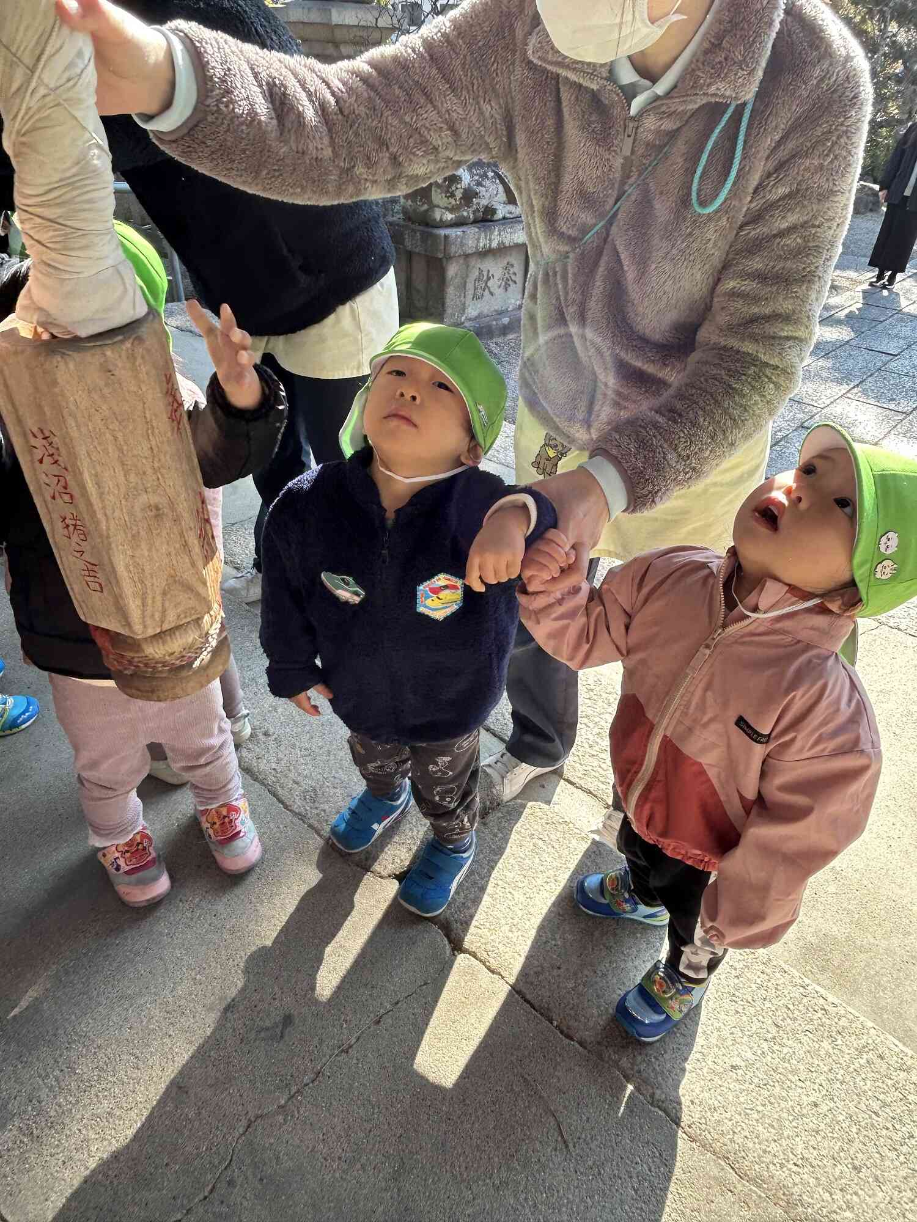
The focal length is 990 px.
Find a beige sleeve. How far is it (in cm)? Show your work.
Pixel: (758, 304)
Endpoints: (644, 509), (864, 66)
Apparent size = √((864 - 644)² + (509 - 66)²) = 495 px
Actual size ≈ 50.1 cm
Distance from the camera = focal length × actual size / apparent size = 990 × 50.1 / 495 = 100.2 cm
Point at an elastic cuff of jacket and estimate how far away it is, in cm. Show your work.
Pixel: (180, 93)
Endpoints: (166, 134), (182, 40)
Apparent size = √((182 - 166)² + (134 - 40)²) = 95 px
Actual size ≈ 9.2 cm
Distance from the camera = focal length × actual size / apparent size = 990 × 9.2 / 95 = 95.9 cm
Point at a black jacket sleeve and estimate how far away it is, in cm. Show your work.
Pixel: (287, 596)
Endpoints: (285, 491), (287, 696)
Apparent size = √((287 - 285)² + (696 - 491)²) = 205 px
Actual size ≈ 25.9 cm
Distance from the camera = focal length × actual size / apparent size = 990 × 25.9 / 205 = 125.1 cm
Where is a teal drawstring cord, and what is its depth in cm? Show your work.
Pixel: (693, 187)
Endpoints: (534, 267), (754, 96)
Apparent size = √((754 - 534)² + (267 - 96)²) = 279 px
Actual size ≈ 28.4 cm
Distance from the camera = focal length × actual size / apparent size = 990 × 28.4 / 279 = 100.8 cm
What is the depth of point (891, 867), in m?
1.567
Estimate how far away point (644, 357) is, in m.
1.110
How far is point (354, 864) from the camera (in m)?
1.515
